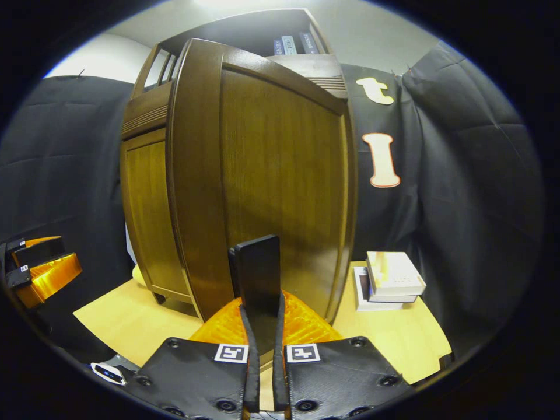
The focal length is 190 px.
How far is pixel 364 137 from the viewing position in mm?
545

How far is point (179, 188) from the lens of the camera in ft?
0.249

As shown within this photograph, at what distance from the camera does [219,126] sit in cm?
8.8

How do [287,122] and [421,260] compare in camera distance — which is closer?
[287,122]

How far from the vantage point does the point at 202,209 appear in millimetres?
86

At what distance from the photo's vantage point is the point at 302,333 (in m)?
0.072

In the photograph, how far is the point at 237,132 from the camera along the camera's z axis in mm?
97

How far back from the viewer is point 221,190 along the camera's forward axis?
0.094 m

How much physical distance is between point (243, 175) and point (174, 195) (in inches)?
1.66

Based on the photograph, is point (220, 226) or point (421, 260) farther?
point (421, 260)

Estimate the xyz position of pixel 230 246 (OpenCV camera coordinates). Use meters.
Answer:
(-0.028, 0.023, 0.101)

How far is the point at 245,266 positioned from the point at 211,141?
0.079 m

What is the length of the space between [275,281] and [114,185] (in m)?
0.555

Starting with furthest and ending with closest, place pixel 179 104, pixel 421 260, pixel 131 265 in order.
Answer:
pixel 421 260, pixel 131 265, pixel 179 104

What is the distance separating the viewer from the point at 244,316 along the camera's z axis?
86 mm

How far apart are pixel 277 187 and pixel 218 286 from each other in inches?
3.15

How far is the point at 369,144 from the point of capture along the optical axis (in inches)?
21.63

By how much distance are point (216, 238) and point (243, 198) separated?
0.099 feet

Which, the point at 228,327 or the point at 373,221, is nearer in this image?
the point at 228,327

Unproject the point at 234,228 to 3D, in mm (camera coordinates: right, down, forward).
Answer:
(-26, 12, 102)

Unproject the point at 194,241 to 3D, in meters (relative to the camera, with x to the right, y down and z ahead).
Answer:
(-0.042, 0.018, 0.084)

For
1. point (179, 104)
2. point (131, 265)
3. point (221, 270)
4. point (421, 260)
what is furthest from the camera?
point (421, 260)

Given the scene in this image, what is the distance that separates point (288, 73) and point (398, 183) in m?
0.622
